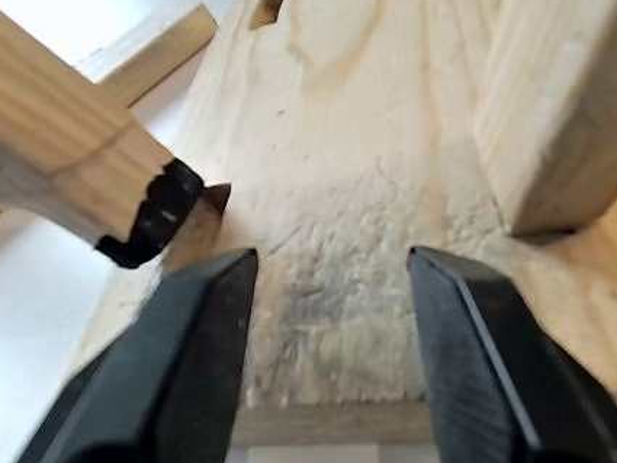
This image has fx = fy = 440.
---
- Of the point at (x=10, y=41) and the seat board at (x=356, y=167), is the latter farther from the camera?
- yes
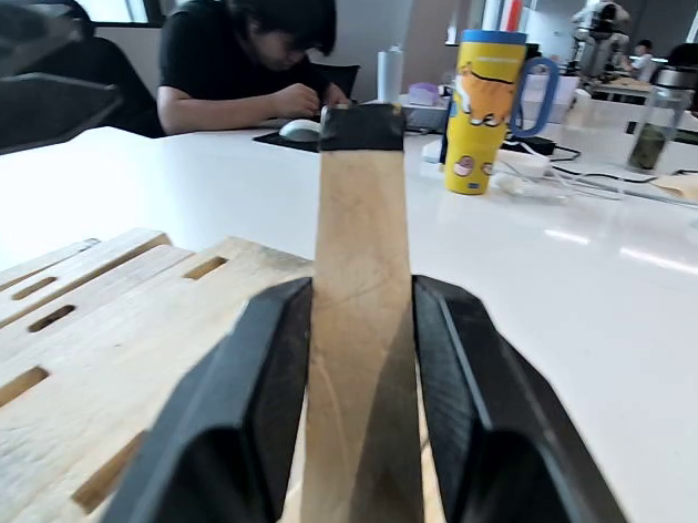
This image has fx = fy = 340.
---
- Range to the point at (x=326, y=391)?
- about 8.6 centimeters
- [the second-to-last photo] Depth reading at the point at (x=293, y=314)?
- about 10.5 centimeters
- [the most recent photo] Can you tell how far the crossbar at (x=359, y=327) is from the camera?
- about 9.2 centimeters
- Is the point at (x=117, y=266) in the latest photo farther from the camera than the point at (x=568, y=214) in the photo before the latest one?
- yes
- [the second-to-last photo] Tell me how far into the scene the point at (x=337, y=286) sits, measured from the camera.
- about 10.6 centimeters
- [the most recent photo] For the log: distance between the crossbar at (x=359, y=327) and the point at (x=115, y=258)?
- about 28.4 centimeters
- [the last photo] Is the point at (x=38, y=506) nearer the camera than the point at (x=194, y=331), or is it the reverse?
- the point at (x=38, y=506)
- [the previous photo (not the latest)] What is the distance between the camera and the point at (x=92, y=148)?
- about 10.4 centimeters
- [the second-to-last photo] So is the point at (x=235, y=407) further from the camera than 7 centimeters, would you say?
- yes
